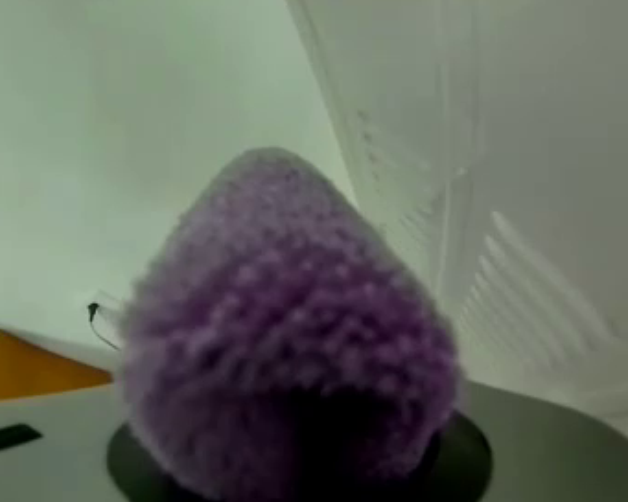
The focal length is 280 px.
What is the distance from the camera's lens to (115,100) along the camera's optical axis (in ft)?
0.917

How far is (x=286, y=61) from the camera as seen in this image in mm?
339

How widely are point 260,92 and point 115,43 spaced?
0.675 ft

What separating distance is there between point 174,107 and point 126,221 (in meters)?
0.213

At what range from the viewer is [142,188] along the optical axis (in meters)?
0.386

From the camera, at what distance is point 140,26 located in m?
0.232

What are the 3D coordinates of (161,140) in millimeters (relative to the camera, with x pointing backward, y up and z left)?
(-348, 154, 221)

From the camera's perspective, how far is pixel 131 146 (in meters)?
0.333

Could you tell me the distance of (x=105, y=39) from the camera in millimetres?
223

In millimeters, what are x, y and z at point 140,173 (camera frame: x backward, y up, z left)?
(-368, 111, 262)

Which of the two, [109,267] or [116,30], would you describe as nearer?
[116,30]

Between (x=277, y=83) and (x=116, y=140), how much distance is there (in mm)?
245

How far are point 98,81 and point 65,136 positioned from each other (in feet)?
0.304

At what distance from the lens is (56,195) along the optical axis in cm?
32.5

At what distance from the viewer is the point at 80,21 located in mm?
193

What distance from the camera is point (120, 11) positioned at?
0.686 ft

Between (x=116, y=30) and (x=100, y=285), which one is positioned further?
(x=100, y=285)

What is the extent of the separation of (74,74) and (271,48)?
0.262 meters

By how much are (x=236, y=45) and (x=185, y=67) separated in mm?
74

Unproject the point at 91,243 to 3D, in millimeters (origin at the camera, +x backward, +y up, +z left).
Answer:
(-411, 2, 389)
